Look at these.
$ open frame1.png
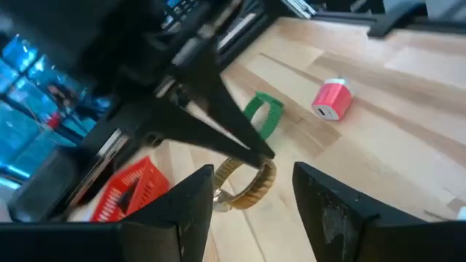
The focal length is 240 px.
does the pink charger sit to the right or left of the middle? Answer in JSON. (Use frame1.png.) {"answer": "right"}
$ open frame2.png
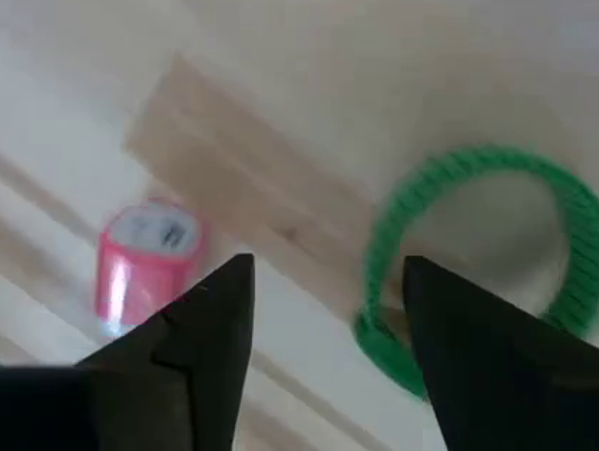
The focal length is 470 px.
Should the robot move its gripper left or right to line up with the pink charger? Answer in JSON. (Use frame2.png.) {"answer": "left"}
